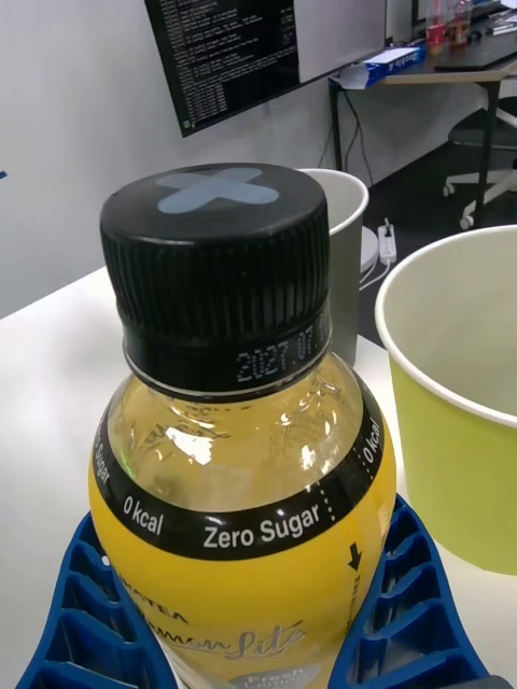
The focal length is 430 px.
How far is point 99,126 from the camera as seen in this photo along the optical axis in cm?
165.3

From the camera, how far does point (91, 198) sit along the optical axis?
174.8 cm

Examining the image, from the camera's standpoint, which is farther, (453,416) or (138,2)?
(138,2)

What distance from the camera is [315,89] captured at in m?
2.211

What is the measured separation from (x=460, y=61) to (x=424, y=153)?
1383mm

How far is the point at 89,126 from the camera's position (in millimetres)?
1629

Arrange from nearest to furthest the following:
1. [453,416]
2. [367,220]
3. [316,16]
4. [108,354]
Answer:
[453,416] → [108,354] → [316,16] → [367,220]

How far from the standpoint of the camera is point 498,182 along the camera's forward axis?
7.633ft

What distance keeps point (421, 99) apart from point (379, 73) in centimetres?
113.5

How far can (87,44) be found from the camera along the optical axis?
4.948 ft

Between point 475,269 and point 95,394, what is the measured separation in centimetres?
54.4

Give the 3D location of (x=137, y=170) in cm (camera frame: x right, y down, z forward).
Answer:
(-50.3, -76.6, 181.8)

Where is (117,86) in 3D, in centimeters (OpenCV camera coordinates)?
(-52.9, -101.7, 162.8)

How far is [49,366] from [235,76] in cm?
142.0

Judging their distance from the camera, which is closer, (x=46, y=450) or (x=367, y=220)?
(x=46, y=450)

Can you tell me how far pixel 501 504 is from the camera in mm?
270

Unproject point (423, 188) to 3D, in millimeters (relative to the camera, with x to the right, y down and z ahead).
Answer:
(1097, -1029, 2720)

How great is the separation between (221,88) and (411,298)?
158.9 centimetres

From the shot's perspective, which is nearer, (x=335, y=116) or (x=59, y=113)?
(x=59, y=113)

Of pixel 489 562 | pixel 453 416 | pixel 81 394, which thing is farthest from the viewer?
pixel 81 394

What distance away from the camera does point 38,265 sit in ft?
5.677

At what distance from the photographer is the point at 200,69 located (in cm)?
152.2

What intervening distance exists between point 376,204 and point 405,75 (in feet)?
2.907
